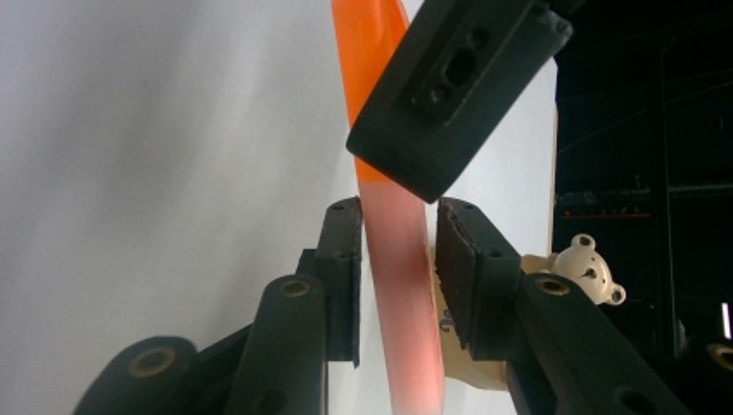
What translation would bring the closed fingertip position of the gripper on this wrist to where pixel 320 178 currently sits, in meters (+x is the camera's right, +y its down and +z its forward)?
(-0.030, -0.022, 0.063)

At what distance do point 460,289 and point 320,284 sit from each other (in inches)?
1.18

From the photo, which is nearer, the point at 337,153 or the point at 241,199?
the point at 241,199

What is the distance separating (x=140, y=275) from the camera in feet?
0.379

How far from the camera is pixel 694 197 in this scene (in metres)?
1.601

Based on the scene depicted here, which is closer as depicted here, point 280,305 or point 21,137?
point 280,305

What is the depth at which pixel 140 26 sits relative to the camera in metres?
0.119

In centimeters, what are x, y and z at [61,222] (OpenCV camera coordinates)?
(-8.3, 0.4, 10.1)

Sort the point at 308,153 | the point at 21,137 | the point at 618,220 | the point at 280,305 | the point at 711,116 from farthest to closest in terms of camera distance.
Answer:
the point at 618,220 > the point at 711,116 > the point at 308,153 > the point at 21,137 > the point at 280,305

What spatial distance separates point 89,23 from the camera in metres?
0.108

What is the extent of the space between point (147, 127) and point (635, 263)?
1841mm

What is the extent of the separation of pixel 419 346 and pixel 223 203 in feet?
0.286

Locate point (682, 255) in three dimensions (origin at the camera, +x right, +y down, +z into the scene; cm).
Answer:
(121.8, 18.0, 142.9)

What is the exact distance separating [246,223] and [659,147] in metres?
1.250

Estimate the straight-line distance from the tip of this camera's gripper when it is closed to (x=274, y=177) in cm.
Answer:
6.7

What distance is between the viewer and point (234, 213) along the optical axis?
0.462 feet

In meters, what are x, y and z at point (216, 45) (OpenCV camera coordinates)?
(-0.055, -0.060, 0.139)

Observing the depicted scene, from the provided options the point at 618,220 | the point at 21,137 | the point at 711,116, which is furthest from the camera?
the point at 618,220

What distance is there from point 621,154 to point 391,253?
61.16 inches

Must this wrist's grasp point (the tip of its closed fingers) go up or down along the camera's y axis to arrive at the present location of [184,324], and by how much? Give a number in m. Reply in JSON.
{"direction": "down", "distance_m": 0.031}

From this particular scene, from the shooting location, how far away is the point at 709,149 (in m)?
1.184

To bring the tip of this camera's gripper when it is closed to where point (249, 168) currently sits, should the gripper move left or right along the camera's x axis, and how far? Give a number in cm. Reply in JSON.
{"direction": "left", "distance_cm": 5.4}

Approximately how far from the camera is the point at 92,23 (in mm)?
109

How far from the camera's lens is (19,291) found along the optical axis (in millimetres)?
94

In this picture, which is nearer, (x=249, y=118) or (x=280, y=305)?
(x=280, y=305)

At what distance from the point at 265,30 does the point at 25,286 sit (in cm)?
12.1

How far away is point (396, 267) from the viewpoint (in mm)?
88
